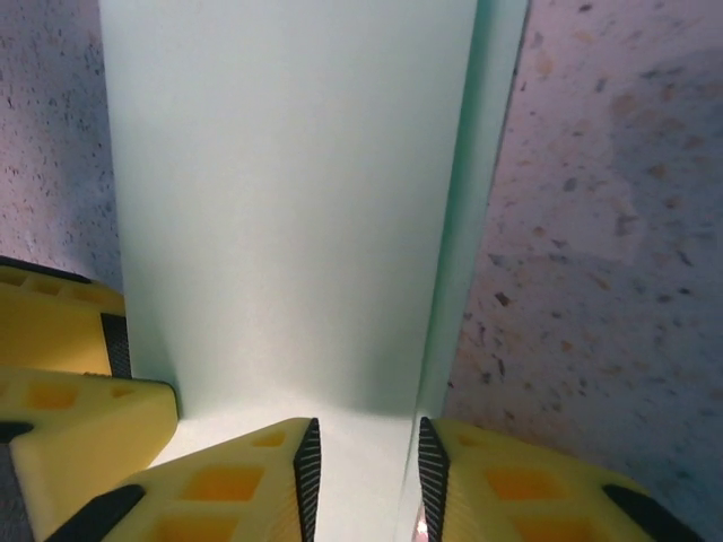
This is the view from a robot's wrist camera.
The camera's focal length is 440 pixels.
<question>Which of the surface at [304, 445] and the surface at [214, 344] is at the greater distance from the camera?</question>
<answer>I'd go with the surface at [214, 344].</answer>
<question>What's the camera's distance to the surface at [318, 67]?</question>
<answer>I'd say 8.5 cm.</answer>
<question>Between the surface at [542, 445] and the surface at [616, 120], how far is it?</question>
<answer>approx 5.8 cm</answer>
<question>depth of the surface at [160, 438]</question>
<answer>11.7 cm from the camera.</answer>
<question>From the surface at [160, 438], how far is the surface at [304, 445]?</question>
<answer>Close to 6.1 cm.</answer>
